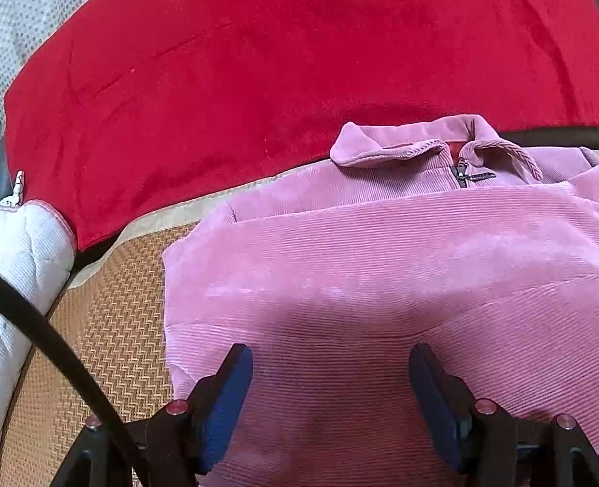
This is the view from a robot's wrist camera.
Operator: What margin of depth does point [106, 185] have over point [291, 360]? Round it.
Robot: Around 10 in deeper.
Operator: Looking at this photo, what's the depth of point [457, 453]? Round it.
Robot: Roughly 2 in from the viewpoint.
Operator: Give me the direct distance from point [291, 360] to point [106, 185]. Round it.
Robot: My estimate is 16 in.
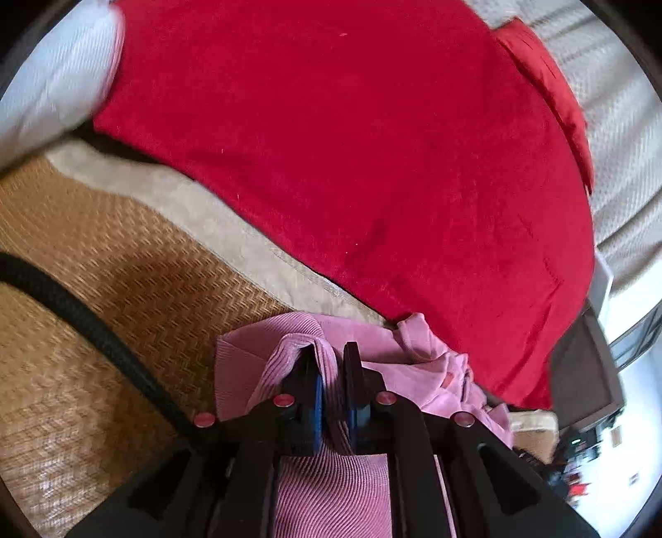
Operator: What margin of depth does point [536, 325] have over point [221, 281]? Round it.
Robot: Around 9 in deeper.
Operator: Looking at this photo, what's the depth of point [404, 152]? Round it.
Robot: Roughly 10 in from the viewpoint.
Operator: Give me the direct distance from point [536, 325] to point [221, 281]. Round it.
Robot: My estimate is 22 in.
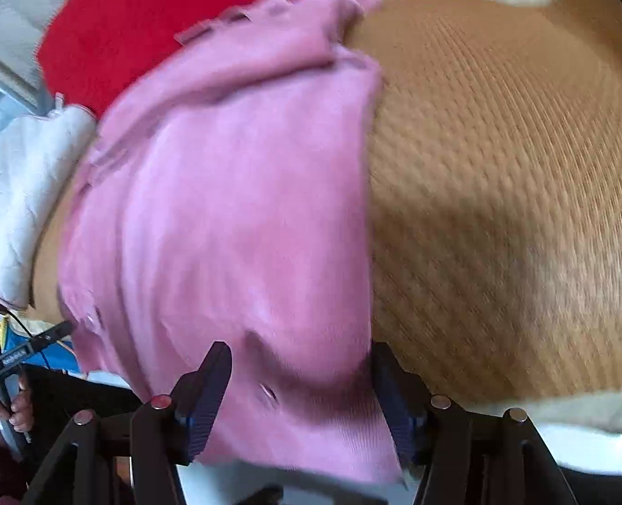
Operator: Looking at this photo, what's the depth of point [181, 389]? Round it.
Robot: Roughly 3 in from the viewpoint.
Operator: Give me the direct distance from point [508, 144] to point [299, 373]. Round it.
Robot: My estimate is 6 in.
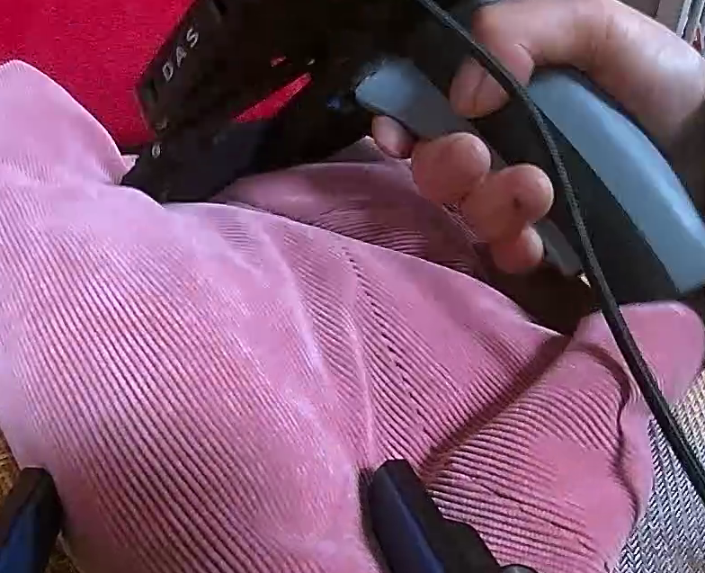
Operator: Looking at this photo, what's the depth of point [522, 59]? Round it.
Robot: Roughly 5 in from the viewpoint.
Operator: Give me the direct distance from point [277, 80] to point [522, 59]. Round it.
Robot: My estimate is 3 in.
